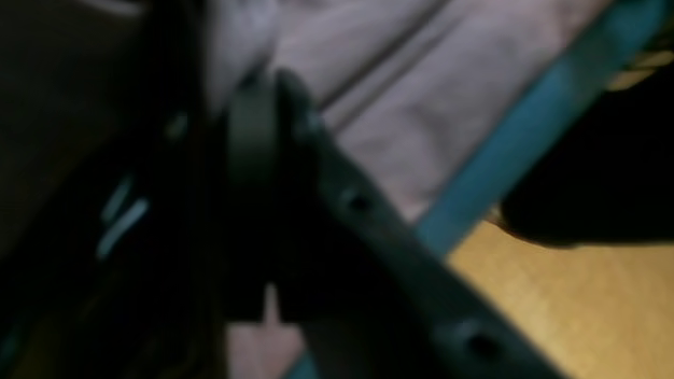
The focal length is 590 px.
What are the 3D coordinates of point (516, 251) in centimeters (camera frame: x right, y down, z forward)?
(35.9, 12.6, 130.0)

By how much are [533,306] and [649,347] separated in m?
0.313

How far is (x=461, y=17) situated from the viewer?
265 millimetres

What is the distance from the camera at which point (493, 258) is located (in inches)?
50.10

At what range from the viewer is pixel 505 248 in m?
1.289

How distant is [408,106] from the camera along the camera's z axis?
0.252 meters

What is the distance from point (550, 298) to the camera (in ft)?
4.325

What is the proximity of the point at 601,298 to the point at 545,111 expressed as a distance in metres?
1.201

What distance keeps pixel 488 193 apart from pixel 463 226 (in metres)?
0.021

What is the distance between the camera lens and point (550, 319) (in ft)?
4.299

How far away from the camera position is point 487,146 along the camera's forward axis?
0.908 feet

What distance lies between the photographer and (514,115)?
287 millimetres

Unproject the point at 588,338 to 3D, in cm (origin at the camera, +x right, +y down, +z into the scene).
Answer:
(51.2, 30.9, 134.6)

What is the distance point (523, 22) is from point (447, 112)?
58mm

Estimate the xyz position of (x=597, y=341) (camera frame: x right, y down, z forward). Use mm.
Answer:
(531, 317, 1353)

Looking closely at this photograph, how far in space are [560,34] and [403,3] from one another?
82mm

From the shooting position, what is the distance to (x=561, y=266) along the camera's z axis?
4.414ft

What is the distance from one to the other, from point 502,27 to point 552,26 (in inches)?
1.11
